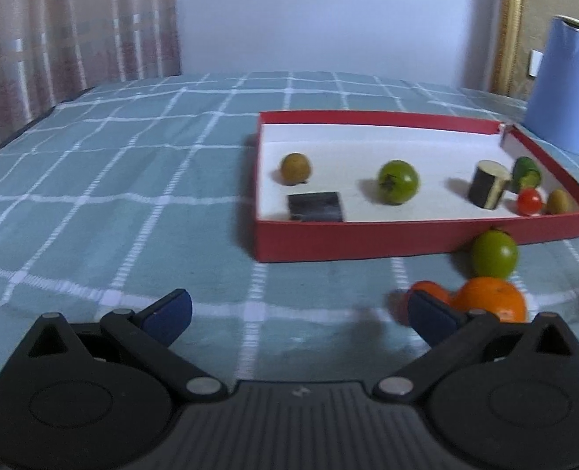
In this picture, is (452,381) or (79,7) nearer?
(452,381)

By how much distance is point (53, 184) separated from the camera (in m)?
0.279

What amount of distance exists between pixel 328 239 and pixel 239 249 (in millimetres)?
60

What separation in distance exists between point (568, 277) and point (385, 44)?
103.3 cm

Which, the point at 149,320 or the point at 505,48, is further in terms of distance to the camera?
the point at 505,48

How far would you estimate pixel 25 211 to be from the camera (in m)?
0.242

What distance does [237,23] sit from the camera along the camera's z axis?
1.034 metres

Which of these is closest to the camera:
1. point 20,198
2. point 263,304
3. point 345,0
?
point 263,304

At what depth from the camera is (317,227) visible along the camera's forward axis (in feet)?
0.609

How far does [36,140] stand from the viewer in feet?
1.237

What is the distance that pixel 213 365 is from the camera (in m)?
0.148

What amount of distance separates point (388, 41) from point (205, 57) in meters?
0.713

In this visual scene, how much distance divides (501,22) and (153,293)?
112.2cm

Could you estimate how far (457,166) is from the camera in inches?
12.12

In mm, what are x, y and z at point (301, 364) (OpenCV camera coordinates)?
(6, 63, 150)

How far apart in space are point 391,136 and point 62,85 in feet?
3.197

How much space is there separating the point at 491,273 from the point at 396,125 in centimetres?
21.7

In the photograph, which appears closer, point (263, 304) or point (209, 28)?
point (263, 304)

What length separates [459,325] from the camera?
9.1 cm

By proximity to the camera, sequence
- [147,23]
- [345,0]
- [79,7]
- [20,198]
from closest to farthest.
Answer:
1. [20,198]
2. [79,7]
3. [345,0]
4. [147,23]

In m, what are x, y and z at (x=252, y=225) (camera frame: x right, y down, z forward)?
(-0.026, -0.007, 0.234)

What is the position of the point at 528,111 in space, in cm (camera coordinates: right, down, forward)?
(42.7, -21.4, 44.3)

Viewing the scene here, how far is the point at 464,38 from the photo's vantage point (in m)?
0.845
